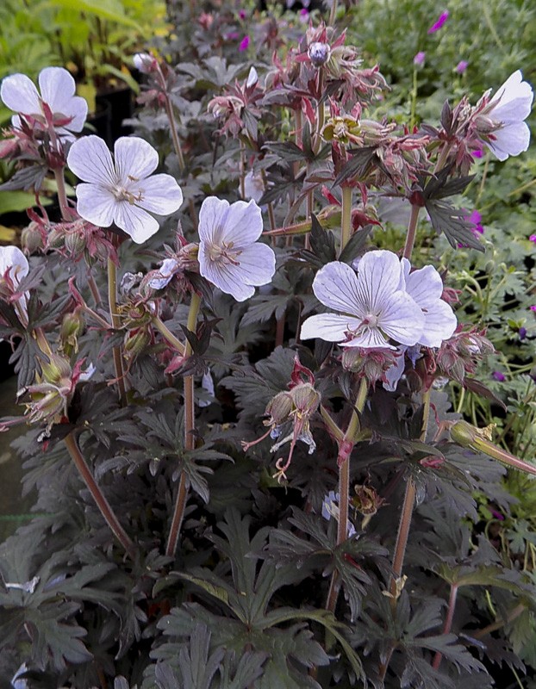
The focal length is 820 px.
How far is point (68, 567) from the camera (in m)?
0.348
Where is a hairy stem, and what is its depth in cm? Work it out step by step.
Pixel: (189, 437)
Endpoints: (171, 555), (196, 294)
Size in pixels = √((196 − 171)² + (555 − 294)²) = 262 px
Real size ≈ 10.4 cm
Depth = focal length × real size ÷ size in pixels = 820 × 10.4 ÷ 262 = 32.5 cm
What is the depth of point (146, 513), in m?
0.364
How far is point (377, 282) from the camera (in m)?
0.250
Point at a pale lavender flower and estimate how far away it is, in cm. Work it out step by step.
Pixel: (365, 304)
Endpoints: (319, 301), (420, 307)
Size in pixels = √((420 − 319)² + (307 − 301)²) = 101 px
Real size ≈ 3.1 cm
Depth = focal length × real size ÷ size in pixels = 820 × 3.1 ÷ 101 = 25.2 cm
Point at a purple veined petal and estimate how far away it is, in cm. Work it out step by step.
Pixel: (328, 326)
Endpoints: (301, 330), (360, 324)
Size in pixels = √((360 − 301)² + (330 − 324)²) = 59 px
Real size ≈ 1.8 cm
Depth = focal length × real size ÷ size in pixels = 820 × 1.8 ÷ 59 = 25.0 cm
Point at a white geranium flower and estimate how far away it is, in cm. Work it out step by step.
Pixel: (432, 313)
Endpoints: (394, 389), (433, 267)
Size in pixels = √((433 − 394)² + (389 − 267)²) = 128 px
Real size ≈ 4.0 cm
Depth = focal length × real size ÷ size in pixels = 820 × 4.0 ÷ 128 = 25.6 cm
